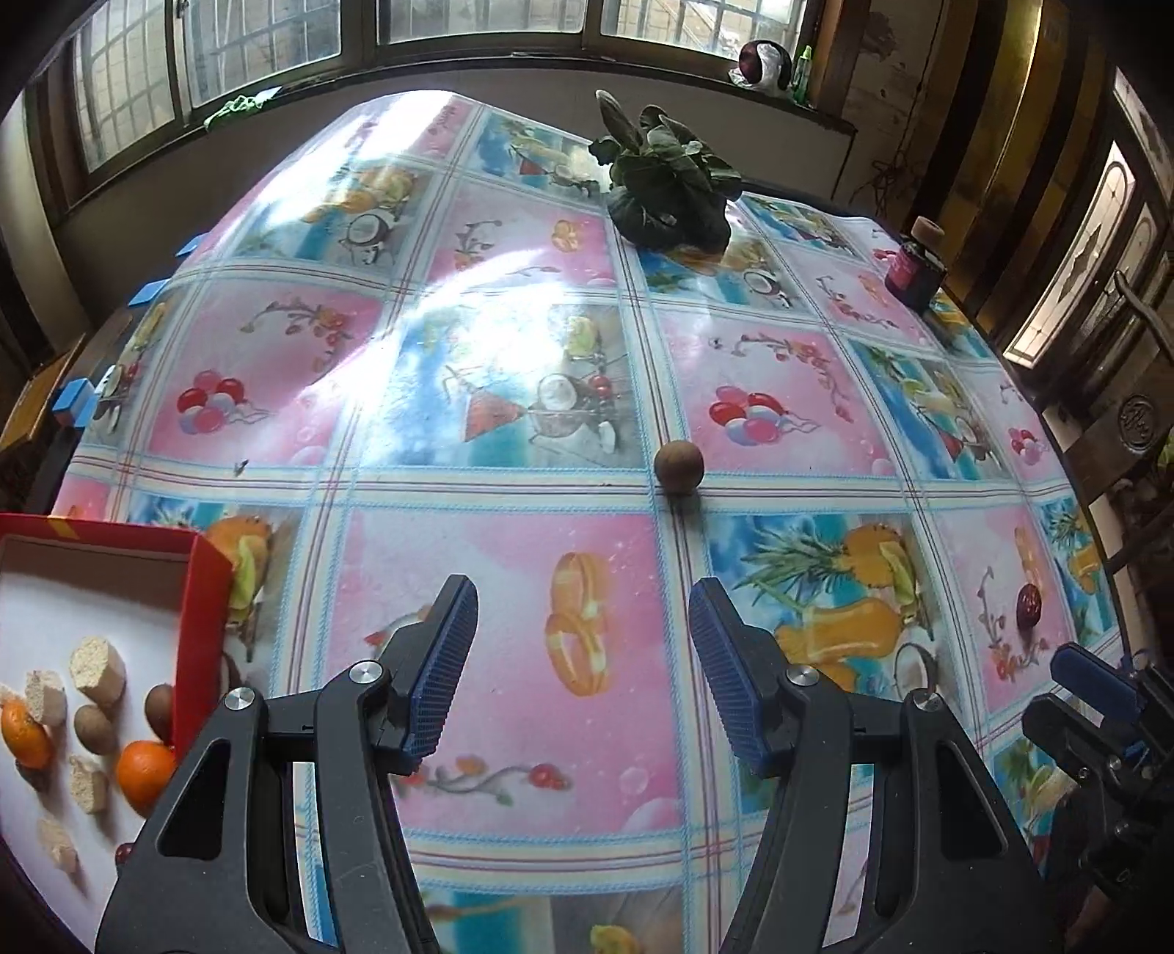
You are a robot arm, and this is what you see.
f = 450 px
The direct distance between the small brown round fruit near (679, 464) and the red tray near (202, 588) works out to 19.7 cm.
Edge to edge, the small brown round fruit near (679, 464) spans 2.1 cm.
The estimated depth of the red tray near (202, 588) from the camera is 12.3 cm.
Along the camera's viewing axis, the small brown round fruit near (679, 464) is 18.0 cm out.
